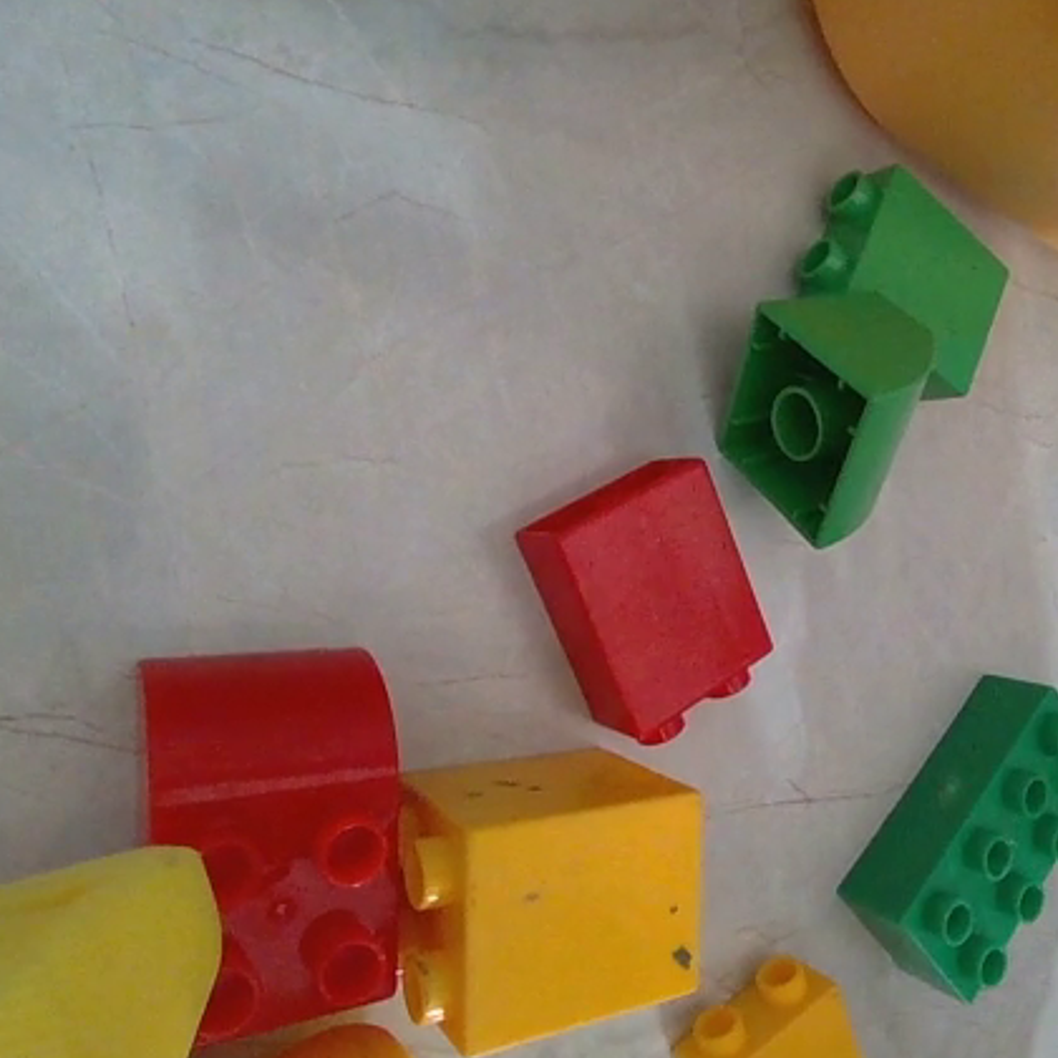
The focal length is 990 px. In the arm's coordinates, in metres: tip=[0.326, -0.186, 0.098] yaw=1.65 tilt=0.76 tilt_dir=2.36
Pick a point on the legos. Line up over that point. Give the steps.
Legos: at (641, 595)
Where the gripper would land: (436, 774)
Offset right in the picture: about 0.036 m
Offset up in the picture: about 0.024 m
Picture right, in the arm's axes = (cos(yaw), sin(yaw)) = (cos(1.65), sin(1.65)) = (-0.079, 0.997)
Picture up, in the arm's axes = (-sin(yaw), cos(yaw)) = (-0.997, -0.079)
Move = offset right * picture right + offset up * picture up = 0.036 * (-0.079, 0.997) + 0.024 * (-0.997, -0.079) = (-0.027, 0.034) m
Goal = tip + move = (0.326, -0.186) + (-0.027, 0.034) = (0.299, -0.152) m
Length of the move = sqrt((-0.027)^2 + 0.034^2) = 0.043 m
Lined up already (within 0.02 m)? 0.043 >= 0.02, so no
